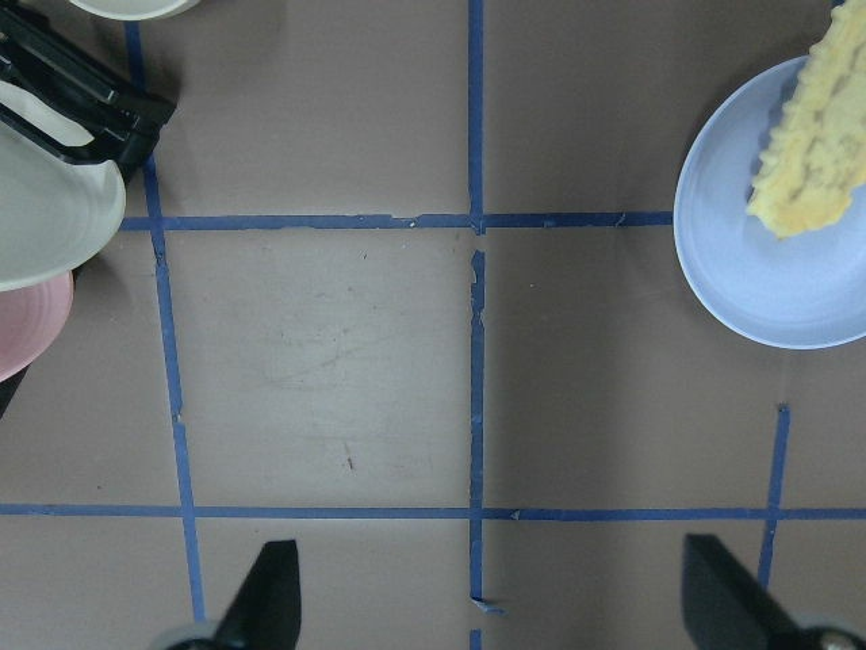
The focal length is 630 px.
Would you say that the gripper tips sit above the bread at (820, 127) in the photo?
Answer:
No.
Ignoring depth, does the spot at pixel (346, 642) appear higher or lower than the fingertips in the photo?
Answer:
Lower.
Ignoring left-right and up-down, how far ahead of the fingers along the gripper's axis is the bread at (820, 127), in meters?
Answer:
~0.275 meters.
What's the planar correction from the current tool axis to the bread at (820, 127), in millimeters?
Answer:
245 millimeters right, 163 millimeters up.
